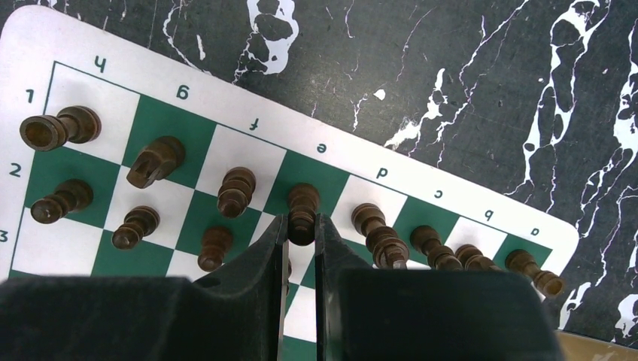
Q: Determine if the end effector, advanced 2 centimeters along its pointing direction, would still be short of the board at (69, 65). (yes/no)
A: yes
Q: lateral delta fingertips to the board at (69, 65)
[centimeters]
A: left 10 centimeters
